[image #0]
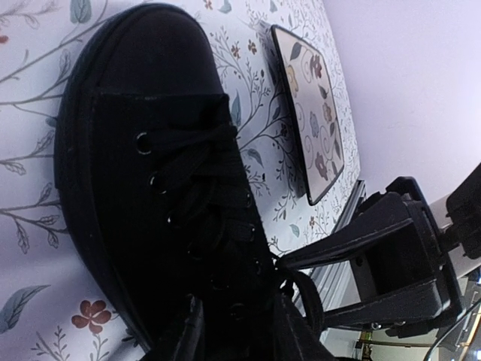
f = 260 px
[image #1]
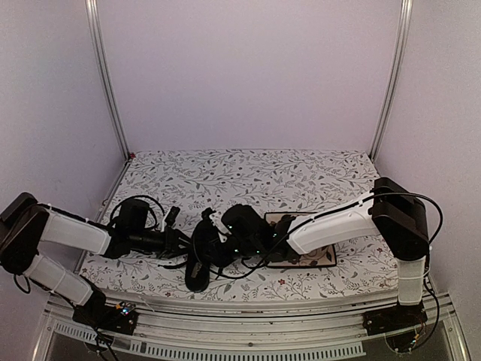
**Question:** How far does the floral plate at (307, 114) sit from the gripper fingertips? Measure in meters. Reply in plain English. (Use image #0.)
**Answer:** The floral plate at (307, 114) is 0.277 m away.

